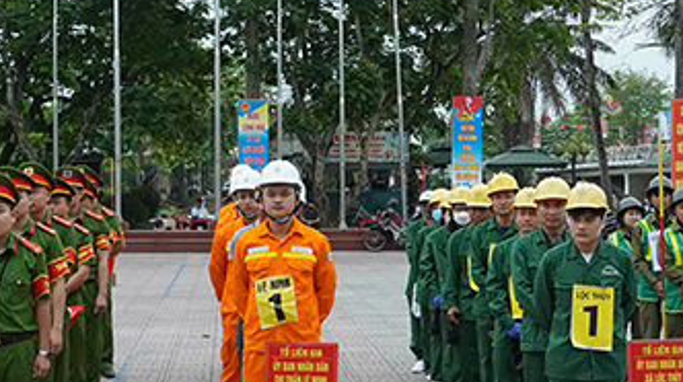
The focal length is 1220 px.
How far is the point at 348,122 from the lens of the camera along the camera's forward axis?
36.3 meters

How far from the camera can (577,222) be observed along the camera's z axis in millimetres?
6938

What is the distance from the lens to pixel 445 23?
36761 mm

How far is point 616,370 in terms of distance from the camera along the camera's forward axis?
6.81 metres

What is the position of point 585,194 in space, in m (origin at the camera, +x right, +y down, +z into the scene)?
(1.31, 0.01, 6.96)

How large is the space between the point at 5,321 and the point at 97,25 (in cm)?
2959

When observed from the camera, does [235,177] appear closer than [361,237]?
Yes

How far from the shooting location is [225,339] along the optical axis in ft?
28.1

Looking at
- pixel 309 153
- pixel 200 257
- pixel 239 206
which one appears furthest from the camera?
pixel 309 153

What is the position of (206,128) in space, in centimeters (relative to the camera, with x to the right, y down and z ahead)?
(-468, -219, 4247)

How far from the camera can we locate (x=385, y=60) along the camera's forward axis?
35.8 metres

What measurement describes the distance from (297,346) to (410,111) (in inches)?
1275

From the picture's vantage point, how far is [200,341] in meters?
14.0

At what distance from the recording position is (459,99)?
30175 mm

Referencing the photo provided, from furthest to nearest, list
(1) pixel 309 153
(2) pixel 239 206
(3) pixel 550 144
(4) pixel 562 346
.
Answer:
(3) pixel 550 144, (1) pixel 309 153, (2) pixel 239 206, (4) pixel 562 346

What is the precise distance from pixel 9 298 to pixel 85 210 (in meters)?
3.60

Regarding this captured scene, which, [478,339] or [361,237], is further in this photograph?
[361,237]

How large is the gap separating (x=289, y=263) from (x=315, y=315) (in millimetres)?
333

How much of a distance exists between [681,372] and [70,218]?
4597 mm

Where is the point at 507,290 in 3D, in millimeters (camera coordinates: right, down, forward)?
(1030, 630, 8014)

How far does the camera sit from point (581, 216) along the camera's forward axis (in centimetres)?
692

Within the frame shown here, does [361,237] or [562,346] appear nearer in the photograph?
[562,346]

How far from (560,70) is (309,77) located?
46.7ft
